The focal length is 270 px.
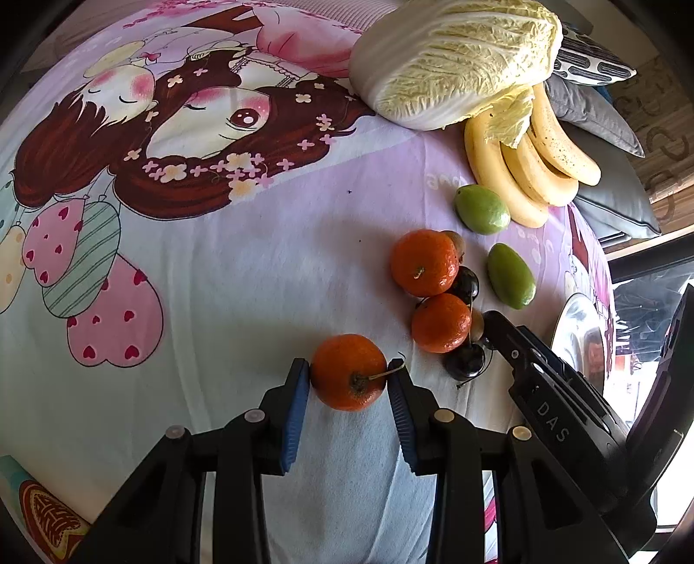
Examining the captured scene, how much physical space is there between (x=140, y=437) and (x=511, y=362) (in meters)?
0.214

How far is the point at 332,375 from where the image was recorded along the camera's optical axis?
0.362ft

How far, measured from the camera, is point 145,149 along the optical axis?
117 millimetres

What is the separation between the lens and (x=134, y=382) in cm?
9.8

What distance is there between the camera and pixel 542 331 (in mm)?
217

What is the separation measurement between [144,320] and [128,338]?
0.046 ft

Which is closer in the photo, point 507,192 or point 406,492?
point 406,492

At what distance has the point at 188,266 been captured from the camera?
12.0 cm

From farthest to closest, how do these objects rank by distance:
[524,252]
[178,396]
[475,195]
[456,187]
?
[524,252], [456,187], [475,195], [178,396]

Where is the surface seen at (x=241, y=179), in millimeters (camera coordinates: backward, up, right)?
(-137, 70, -62)

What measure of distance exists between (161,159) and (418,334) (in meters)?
0.194

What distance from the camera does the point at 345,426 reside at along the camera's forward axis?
5.28 inches

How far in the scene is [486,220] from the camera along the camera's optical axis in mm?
180

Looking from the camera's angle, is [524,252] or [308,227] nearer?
[308,227]

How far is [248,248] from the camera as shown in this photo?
133 mm

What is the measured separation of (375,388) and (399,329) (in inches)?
2.08

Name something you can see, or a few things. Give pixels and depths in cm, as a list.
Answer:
- orange tangerine (348, 372): 10.9 cm
- cartoon-print cloth (217, 269): 12.6 cm

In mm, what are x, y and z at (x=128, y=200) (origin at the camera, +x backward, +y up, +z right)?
(-110, 58, -128)
